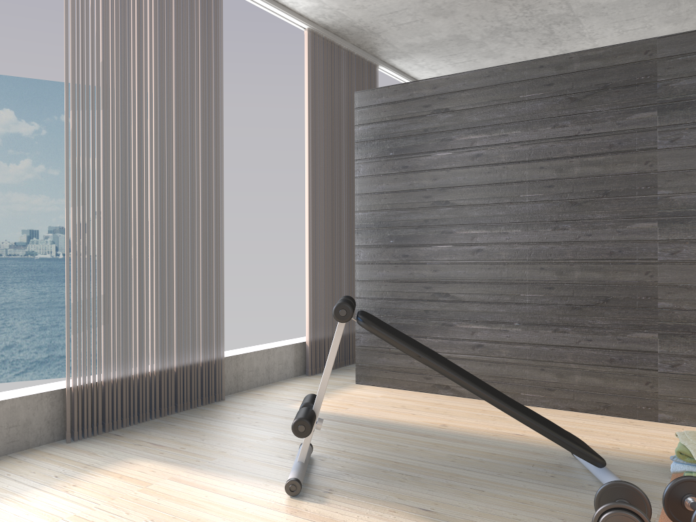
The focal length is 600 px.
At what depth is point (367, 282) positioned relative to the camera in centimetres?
437

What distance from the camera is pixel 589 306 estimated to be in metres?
3.55

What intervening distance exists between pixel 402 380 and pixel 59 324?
2967 centimetres

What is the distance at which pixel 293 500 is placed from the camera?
2.29m

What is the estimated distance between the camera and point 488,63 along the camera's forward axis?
5708 mm

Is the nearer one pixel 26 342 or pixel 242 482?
pixel 242 482

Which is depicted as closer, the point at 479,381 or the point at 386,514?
the point at 386,514

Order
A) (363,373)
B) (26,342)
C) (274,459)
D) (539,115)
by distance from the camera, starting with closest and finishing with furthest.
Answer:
(274,459)
(539,115)
(363,373)
(26,342)

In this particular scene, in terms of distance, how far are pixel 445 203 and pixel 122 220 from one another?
6.66 feet

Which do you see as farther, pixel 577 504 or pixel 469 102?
pixel 469 102

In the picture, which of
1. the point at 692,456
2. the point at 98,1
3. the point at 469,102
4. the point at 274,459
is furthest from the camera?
the point at 469,102

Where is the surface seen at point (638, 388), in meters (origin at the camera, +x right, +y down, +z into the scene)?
(1.64, 0.72, 3.41)

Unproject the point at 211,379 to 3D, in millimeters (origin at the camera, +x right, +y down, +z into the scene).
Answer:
(-870, 753, 3829)

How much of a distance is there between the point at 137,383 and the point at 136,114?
60.0 inches

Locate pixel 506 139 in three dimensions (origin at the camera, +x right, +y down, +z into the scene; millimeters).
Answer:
(1000, -768, 3813)

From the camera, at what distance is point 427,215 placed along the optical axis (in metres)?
4.11

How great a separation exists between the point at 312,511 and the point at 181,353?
5.65 feet

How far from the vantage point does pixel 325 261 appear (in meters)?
4.90

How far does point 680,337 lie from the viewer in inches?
130

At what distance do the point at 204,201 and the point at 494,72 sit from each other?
6.62ft

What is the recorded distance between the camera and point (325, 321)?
4.91 metres

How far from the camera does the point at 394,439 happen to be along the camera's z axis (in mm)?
3057

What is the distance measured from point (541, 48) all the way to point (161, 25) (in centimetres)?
336
